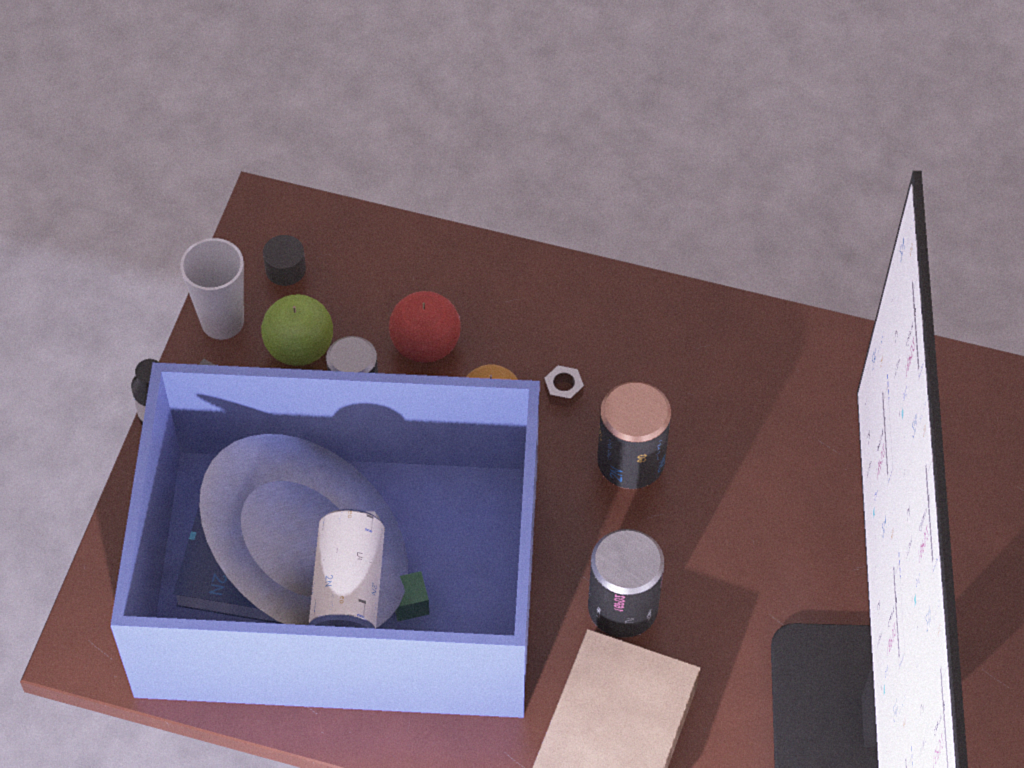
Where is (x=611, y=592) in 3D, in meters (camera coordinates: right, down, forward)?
(0.100, 0.210, 2.324)

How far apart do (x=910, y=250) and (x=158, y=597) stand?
0.881 meters

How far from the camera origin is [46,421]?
3.291m

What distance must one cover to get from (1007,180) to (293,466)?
1.534m

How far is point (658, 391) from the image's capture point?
243.9 cm

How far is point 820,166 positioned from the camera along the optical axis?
3.535 m

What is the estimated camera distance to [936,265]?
344.0 cm

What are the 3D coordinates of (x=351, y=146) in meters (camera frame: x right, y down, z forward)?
(-0.247, -0.365, 3.552)

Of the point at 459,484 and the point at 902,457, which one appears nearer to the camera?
the point at 902,457

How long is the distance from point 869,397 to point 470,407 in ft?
1.357

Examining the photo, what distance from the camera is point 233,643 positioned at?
88.46 inches

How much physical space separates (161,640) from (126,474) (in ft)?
1.018

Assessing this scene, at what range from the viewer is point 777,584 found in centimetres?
244.3

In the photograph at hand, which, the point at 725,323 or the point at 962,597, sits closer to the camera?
the point at 962,597

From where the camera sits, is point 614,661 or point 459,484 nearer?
point 614,661

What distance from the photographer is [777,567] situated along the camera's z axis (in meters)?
2.453

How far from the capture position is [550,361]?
8.491 feet
